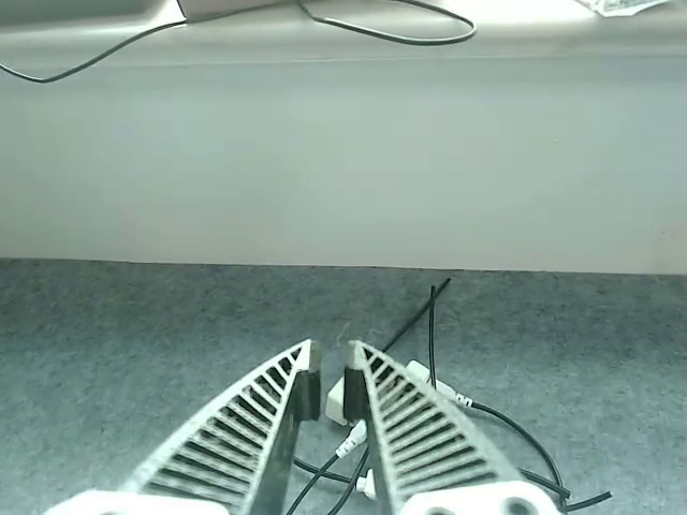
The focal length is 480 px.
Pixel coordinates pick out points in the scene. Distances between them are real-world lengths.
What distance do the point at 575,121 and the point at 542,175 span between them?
0.055 meters

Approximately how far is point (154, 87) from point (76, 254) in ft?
0.854

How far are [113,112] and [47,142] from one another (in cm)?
7.9

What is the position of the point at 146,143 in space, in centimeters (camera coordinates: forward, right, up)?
(41.9, -18.1, 9.9)

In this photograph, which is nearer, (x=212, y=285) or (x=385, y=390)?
(x=385, y=390)

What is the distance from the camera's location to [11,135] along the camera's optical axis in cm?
42.3

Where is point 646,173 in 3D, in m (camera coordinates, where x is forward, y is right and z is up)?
(0.410, 0.244, 0.072)

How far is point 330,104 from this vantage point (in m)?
0.379

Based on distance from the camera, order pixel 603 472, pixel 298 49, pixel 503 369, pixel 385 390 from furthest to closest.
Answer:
1. pixel 503 369
2. pixel 603 472
3. pixel 298 49
4. pixel 385 390

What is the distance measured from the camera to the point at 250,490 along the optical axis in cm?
8.3

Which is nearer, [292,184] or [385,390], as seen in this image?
[385,390]

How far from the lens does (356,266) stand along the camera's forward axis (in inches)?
20.19

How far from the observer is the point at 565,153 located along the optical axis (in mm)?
401

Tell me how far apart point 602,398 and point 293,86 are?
1.158ft

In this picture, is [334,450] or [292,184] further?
[292,184]

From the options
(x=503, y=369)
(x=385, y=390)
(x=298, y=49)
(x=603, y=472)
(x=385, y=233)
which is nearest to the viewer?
(x=385, y=390)

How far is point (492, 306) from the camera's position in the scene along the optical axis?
18.47 inches

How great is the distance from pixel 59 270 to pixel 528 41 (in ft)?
1.704

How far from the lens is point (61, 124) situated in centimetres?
41.1

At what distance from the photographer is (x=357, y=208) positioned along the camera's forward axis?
46.2 cm

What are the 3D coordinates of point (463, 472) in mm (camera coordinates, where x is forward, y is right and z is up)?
(84, 18, -37)

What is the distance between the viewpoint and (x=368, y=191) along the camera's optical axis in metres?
0.446

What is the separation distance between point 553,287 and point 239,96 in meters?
0.339
